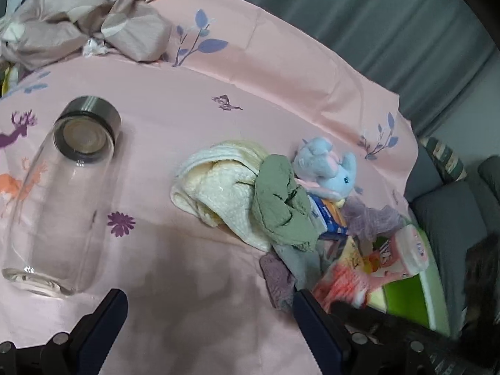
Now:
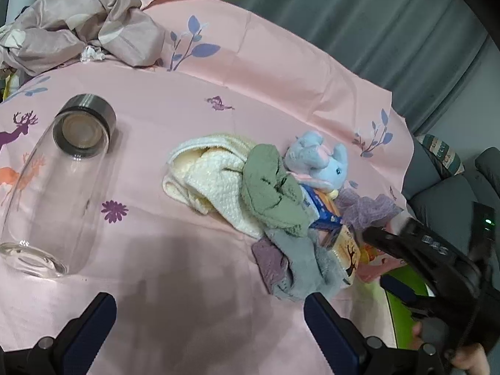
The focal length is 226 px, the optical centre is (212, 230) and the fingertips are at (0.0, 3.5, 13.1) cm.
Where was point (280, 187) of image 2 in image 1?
[290, 201]
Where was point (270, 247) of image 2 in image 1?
[277, 262]
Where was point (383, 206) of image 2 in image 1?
[389, 219]
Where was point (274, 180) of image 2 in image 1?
[285, 194]
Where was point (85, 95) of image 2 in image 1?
[87, 98]
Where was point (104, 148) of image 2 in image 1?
[109, 154]
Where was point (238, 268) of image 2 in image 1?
[246, 282]
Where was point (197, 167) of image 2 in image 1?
[208, 182]
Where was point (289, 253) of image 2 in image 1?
[296, 269]
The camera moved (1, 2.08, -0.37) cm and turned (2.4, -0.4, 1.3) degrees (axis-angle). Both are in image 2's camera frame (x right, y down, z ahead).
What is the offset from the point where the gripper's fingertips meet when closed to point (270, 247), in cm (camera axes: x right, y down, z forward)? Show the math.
In image 1: (277, 262)
Lens distortion: small
Corrected for the turn = (277, 262) rotated by (-2.4, 0.4, -1.3) degrees = (280, 270)
Disparity in y = 270 - 247 = 23 px
Pixels from centre = 270 - 230 = 40 px
Depth = (focal length * move down - pixels from centre * move ahead) / disparity = (226 * 2.08 - 40 * (-0.37)) / 23 = (470.08 - (-14.8)) / 23 = 484.88 / 23 = 21.1 cm
Right of the camera = (x - centre x) * depth / focal length = (270 - 212) * 21.1 / 226 = 5.4 cm
Down from the camera = (y - centre y) * depth / focal length = (247 - 230) * 21.1 / 226 = 1.6 cm
Offset = (right, down, depth) - fingertips = (5.4, 1.6, 21.1) - (0.0, 3.5, 13.1) = (5.4, -1.9, 8.0) cm
Between the fingers? no
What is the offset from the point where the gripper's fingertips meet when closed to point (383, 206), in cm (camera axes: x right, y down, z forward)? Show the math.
In image 1: (389, 219)
Lens distortion: too large to triangulate
Depth ≈ 23.4 cm
Right of the camera ≈ 22.5 cm
Down from the camera ≈ -3.2 cm
Offset = (right, down, depth) - fingertips = (22.5, -3.2, 23.4) - (0.0, 3.5, 13.1) = (22.5, -6.7, 10.3) cm
Between the fingers? no
